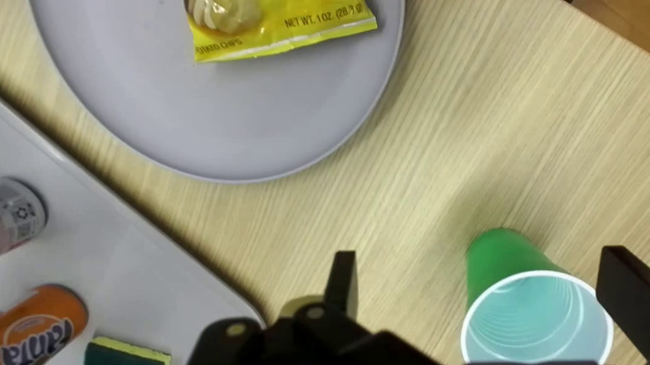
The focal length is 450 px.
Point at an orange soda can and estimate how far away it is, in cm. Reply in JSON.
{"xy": [42, 324], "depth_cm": 36.0}
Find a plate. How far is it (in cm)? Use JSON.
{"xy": [235, 121], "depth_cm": 34.8}
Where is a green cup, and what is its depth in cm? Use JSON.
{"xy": [538, 321], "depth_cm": 33.8}
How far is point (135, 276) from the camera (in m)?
0.396
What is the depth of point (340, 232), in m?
0.381
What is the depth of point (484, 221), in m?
0.374
